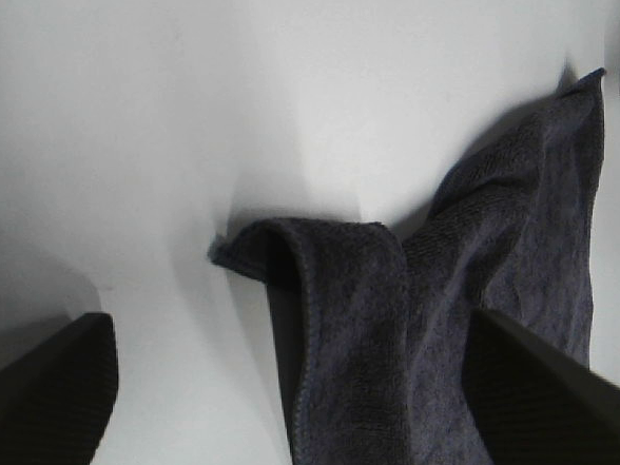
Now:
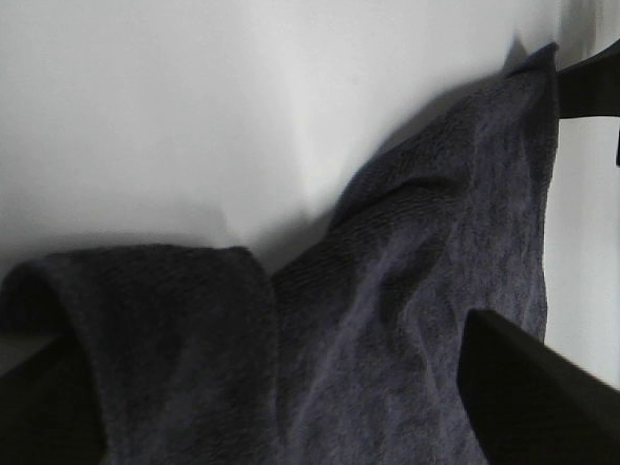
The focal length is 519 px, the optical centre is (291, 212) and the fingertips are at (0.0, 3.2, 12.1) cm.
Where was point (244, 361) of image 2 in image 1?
[386, 307]
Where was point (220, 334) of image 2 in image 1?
[376, 283]
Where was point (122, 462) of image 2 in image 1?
[311, 370]
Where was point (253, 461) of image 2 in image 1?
[392, 385]
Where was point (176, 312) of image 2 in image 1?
[354, 263]
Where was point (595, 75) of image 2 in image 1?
out of view
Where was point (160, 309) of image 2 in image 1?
[345, 259]
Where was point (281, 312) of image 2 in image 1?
[408, 273]
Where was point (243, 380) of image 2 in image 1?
[384, 322]
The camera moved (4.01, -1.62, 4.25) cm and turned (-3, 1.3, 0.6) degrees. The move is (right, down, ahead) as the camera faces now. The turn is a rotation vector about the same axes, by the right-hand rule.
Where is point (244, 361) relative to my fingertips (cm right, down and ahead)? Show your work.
In image 1: (386, 307)
Lens distortion: small
Without the rotation = (386, 307) rotated by (3, -1.3, -0.6) degrees = (374, 278)
Shift in x = 374 − 244 = 130 px
Pixels from centre = 374 − 291 = 83 px
Depth = (focal length × move right − pixels from centre × move ahead) ÷ shift = (519 × 4.01 − 83 × 4.25) ÷ 130 = (2081.19 − 352.75) ÷ 130 = 1728.44 ÷ 130 = 13.3 cm
Right of the camera = (x − centre x) × depth ÷ focal length = (244 − 291) × 13.3 ÷ 519 = -1.2 cm
Down from the camera = (y − centre y) × depth ÷ focal length = (361 − 212) × 13.3 ÷ 519 = 3.8 cm
Offset = (right, down, depth) − fingertips = (-1.2, 3.8, 13.3) − (0.0, 3.2, 12.1) = (-1.2, 0.6, 1.2) cm
Would closing now pinch that exact spot? maybe
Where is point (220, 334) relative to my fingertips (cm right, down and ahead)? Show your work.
In image 1: (376, 283)
Lens distortion: small
Without the rotation = (376, 283) rotated by (3, -1.3, -0.6) degrees = (364, 254)
Shift in x = 364 − 220 = 144 px
Pixels from centre = 364 − 291 = 73 px
Depth = (focal length × move right − pixels from centre × move ahead) ÷ shift = (519 × 4.01 − 73 × 4.25) ÷ 144 = (2081.19 − 310.25) ÷ 144 = 1770.94 ÷ 144 = 12.3 cm
Right of the camera = (x − centre x) × depth ÷ focal length = (220 − 291) × 12.3 ÷ 519 = -1.7 cm
Down from the camera = (y − centre y) × depth ÷ focal length = (334 − 212) × 12.3 ÷ 519 = 2.9 cm
Offset = (right, down, depth) − fingertips = (-1.7, 2.9, 12.3) − (0.0, 3.2, 12.1) = (-1.7, -0.3, 0.2) cm
Would closing now pinch that exact spot? yes
